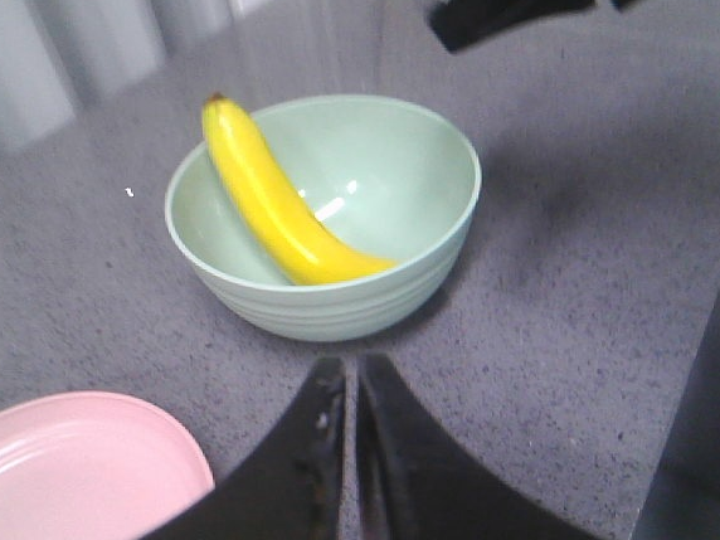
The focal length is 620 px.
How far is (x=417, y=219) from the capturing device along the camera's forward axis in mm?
447

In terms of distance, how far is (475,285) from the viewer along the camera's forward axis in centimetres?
44.2

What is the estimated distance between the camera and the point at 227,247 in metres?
0.422

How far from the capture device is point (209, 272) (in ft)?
1.080

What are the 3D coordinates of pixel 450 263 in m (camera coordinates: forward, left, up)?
(0.370, -0.054, 0.004)

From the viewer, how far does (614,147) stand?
553 mm

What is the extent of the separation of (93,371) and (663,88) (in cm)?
57.2

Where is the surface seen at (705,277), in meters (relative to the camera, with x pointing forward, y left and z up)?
(0.435, -0.237, -0.005)

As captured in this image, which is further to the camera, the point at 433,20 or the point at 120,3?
the point at 120,3

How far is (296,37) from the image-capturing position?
77.0 centimetres

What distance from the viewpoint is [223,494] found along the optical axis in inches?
2.65

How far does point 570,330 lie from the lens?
40.8cm

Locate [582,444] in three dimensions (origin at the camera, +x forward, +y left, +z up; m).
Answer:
(0.349, -0.122, -0.096)

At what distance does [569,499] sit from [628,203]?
0.859 feet

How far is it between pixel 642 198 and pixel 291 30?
48.7cm

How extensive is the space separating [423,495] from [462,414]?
0.311 meters

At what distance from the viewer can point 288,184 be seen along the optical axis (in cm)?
41.8

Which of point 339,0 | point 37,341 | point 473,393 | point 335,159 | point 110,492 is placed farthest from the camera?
point 339,0

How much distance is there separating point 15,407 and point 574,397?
1.082ft

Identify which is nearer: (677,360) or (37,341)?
(677,360)

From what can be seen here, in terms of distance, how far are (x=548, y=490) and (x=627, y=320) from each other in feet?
0.451

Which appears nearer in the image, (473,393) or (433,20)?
(433,20)

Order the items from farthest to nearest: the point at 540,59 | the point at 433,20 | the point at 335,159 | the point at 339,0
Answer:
the point at 339,0 > the point at 540,59 > the point at 335,159 > the point at 433,20
